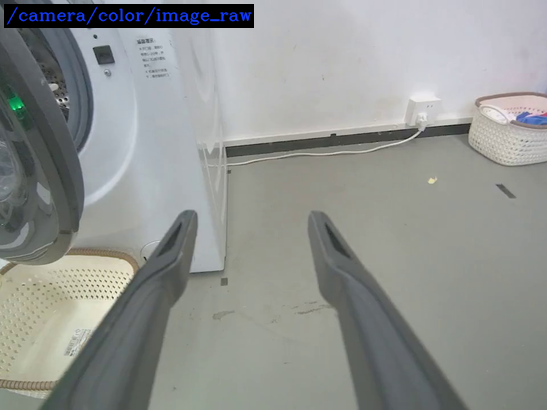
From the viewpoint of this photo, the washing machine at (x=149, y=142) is 40.3 cm away.
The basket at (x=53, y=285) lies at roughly 55.5 cm from the camera.
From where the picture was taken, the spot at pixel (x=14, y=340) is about 48.5 cm away.
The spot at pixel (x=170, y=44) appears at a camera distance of 32.6 cm.
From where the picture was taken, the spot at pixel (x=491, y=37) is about 89.9 cm away.
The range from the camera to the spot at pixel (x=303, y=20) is 80.3 cm.
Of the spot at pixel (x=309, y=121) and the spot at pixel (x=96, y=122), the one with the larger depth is the spot at pixel (x=309, y=121).
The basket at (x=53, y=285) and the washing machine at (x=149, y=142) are 42.5 cm apart.
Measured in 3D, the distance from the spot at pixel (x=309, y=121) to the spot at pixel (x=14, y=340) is 99.4 cm.
